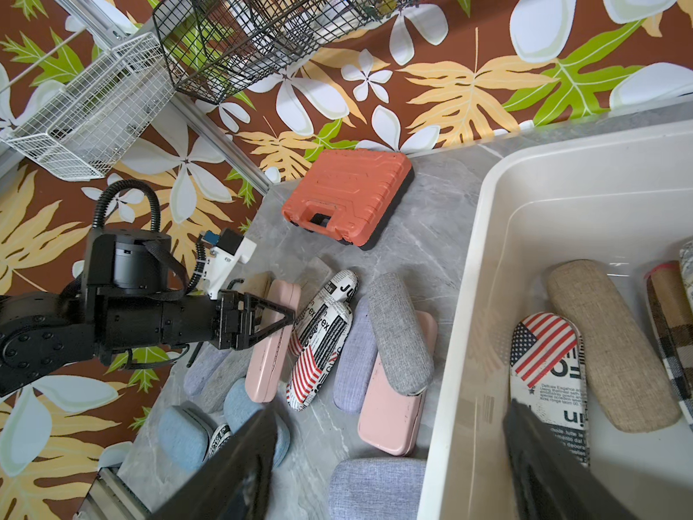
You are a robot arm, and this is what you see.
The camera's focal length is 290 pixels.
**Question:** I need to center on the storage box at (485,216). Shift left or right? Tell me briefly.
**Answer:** To center on the storage box at (485,216), the arm must translate right.

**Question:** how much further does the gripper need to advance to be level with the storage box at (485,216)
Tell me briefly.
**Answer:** The approach depth from the fingertips to the storage box at (485,216) is about 18cm.

